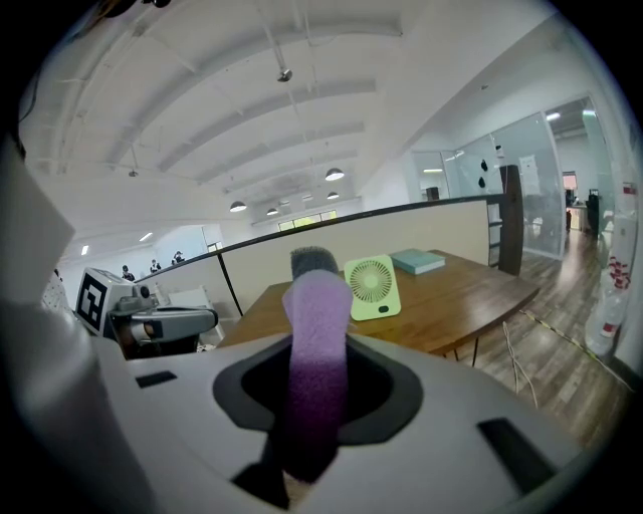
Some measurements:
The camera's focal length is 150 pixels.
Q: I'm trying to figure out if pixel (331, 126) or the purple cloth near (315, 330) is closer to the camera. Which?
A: the purple cloth near (315, 330)
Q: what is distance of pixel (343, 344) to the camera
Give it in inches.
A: 3.2 inches
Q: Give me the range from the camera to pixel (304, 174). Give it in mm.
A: 4749 millimeters
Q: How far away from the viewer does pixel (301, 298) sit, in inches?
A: 3.8 inches
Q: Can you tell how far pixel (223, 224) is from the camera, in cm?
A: 507.2 centimeters
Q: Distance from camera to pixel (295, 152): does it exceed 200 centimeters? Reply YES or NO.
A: YES
